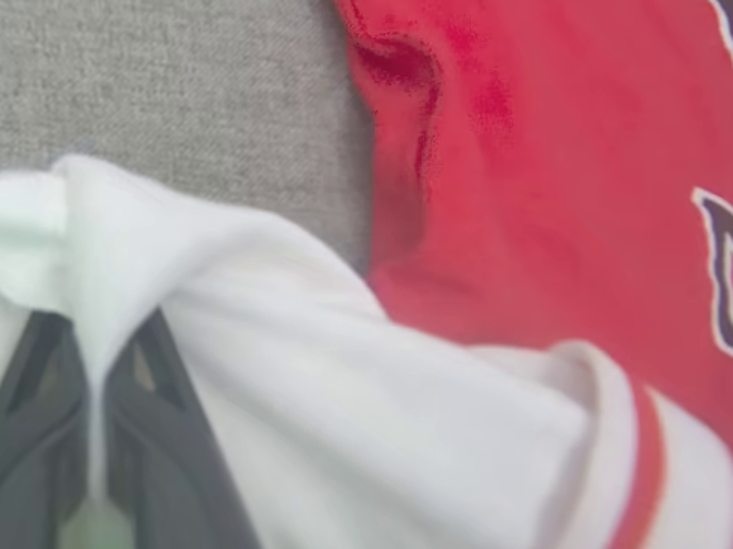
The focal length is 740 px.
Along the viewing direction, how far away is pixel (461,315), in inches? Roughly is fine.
Pixel (461,315) sits about 5 inches away.
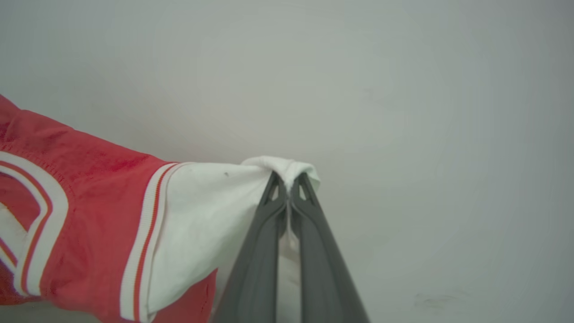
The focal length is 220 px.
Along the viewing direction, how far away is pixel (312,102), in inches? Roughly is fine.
Pixel (312,102) sits about 12 inches away.
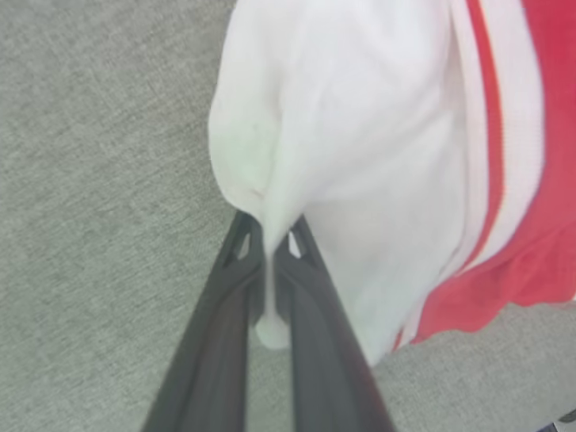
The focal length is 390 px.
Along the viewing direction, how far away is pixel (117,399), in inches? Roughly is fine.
Pixel (117,399) sits about 6 inches away.
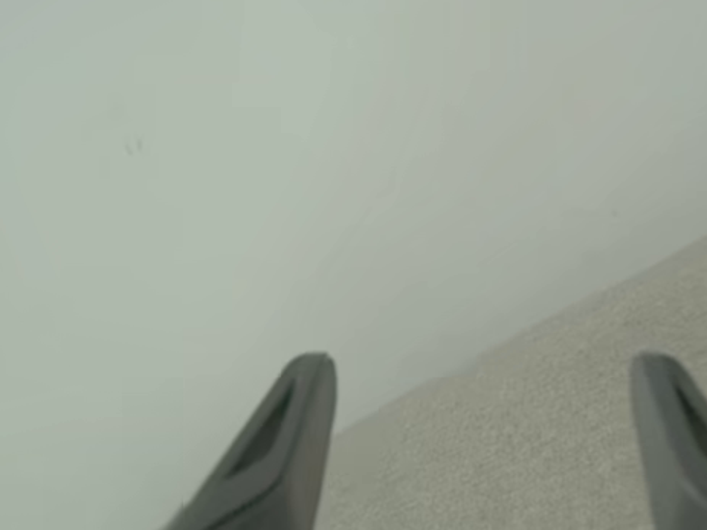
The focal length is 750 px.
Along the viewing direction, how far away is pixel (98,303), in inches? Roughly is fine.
Pixel (98,303) sits about 31 inches away.
